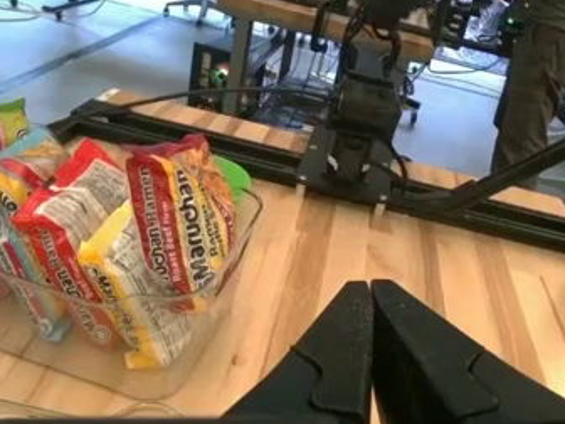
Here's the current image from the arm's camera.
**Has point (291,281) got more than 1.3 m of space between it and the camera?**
No

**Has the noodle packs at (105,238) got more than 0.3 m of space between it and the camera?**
Yes

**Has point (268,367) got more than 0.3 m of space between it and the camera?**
Yes

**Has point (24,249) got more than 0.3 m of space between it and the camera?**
Yes

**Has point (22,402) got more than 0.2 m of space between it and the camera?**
Yes

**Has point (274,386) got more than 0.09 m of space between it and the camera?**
No

